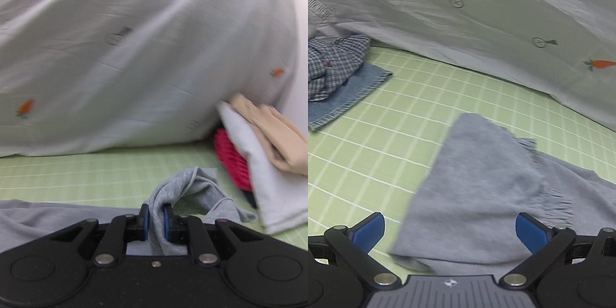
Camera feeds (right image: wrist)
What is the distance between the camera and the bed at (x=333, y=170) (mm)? Roughly 288 mm from the viewpoint.
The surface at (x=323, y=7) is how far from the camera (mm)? About 419 mm.
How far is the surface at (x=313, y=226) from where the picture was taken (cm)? Roughly 23 cm from the viewpoint.
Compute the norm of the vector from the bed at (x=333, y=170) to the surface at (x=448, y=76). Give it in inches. roughly 12 in
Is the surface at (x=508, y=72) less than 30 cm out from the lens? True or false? false
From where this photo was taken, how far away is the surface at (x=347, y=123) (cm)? Depth: 35 cm.
